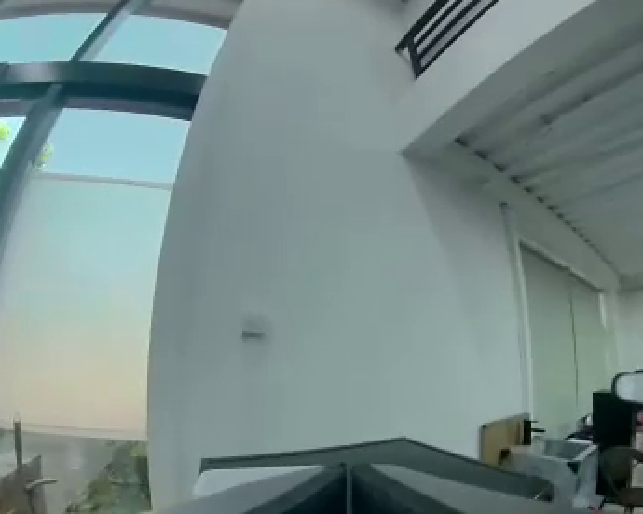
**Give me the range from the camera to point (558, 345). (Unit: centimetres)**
231.4 cm

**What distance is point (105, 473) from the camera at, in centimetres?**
90.0 cm

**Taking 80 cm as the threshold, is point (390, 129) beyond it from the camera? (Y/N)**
Y

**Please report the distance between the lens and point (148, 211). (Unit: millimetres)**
1393 mm

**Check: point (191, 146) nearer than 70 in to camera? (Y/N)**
Y

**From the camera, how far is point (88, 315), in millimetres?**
1103 mm

